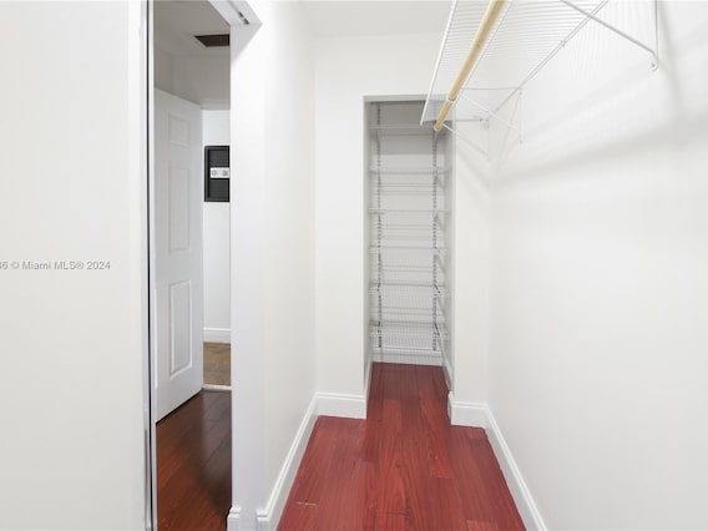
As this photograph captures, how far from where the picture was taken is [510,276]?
2.08 meters

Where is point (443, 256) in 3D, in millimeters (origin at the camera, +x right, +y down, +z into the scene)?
(744, -78, 3521)

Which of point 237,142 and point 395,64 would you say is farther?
point 395,64

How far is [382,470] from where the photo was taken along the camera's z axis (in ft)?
7.04

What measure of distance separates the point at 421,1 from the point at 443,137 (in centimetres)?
141

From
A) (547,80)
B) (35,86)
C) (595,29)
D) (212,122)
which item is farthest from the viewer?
(212,122)

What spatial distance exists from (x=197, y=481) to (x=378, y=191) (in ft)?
8.30

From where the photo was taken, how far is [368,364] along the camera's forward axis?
3.26 meters

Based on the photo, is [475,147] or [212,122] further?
[212,122]

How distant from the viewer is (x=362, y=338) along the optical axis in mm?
2755

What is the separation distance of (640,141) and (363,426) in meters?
2.21

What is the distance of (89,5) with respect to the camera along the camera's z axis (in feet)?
1.85

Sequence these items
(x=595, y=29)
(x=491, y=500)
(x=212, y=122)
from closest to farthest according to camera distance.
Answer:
(x=595, y=29)
(x=491, y=500)
(x=212, y=122)

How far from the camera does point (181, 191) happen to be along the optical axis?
2801 millimetres

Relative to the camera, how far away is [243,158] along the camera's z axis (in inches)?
62.6

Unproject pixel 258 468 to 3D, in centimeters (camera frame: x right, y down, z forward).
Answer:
(-37, 79, 163)

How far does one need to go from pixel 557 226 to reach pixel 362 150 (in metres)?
1.48

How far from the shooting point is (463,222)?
257 centimetres

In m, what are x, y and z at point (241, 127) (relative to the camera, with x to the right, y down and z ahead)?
(-0.43, -0.52, 1.58)

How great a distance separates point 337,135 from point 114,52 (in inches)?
83.6

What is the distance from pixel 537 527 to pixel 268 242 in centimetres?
149

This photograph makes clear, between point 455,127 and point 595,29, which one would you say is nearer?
point 595,29

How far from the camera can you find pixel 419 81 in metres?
2.60
